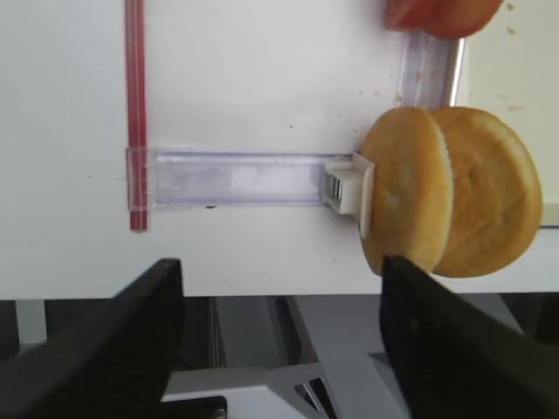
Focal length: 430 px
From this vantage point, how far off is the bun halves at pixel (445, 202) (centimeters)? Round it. Approximately 19 cm.
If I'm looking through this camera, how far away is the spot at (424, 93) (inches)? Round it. 11 in.
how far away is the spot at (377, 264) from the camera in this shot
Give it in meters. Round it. Around 0.23 m.
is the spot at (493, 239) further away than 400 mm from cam Nope.
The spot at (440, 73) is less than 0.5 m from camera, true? Yep.
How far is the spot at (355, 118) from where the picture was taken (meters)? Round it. I'd estimate 0.27 m.
